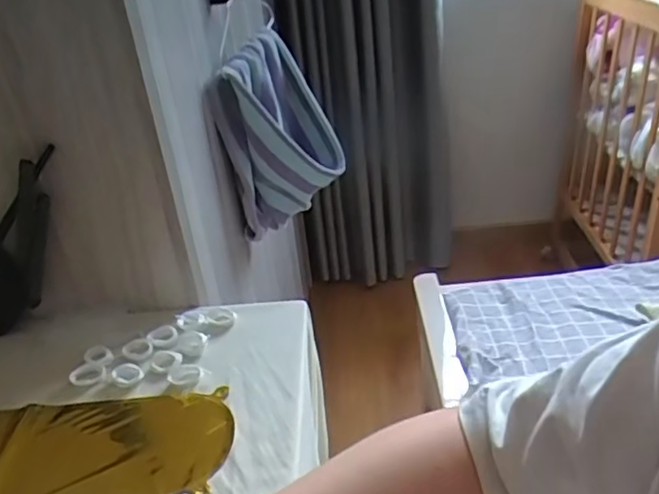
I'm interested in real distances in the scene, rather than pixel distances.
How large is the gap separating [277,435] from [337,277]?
1.598 m

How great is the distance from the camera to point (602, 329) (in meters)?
1.134

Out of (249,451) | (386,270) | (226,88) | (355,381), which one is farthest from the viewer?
(386,270)

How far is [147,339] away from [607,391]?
0.461 m

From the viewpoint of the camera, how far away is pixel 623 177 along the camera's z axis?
1677 mm

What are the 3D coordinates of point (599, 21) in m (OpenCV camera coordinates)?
(0.920, -0.768, 2.051)

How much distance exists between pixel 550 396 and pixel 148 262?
46.7 centimetres

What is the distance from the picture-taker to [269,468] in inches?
18.67

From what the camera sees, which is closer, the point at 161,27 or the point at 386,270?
the point at 161,27

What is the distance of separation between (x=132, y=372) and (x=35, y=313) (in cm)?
16.9

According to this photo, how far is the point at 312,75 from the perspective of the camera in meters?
1.654

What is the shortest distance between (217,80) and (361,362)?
1.081m

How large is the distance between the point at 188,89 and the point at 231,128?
0.141 metres

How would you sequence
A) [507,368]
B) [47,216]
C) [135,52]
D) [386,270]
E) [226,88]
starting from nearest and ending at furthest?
[135,52], [47,216], [226,88], [507,368], [386,270]

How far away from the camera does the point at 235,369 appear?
0.582 meters

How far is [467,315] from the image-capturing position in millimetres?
1185

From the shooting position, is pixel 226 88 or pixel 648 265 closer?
pixel 226 88

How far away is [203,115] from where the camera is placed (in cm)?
79.0

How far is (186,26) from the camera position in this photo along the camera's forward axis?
0.741 meters

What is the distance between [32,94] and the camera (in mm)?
574

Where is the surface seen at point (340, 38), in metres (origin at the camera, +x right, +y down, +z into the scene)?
(0.027, -0.522, 1.510)

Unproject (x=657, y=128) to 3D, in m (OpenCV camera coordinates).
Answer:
(0.853, -0.307, 1.563)
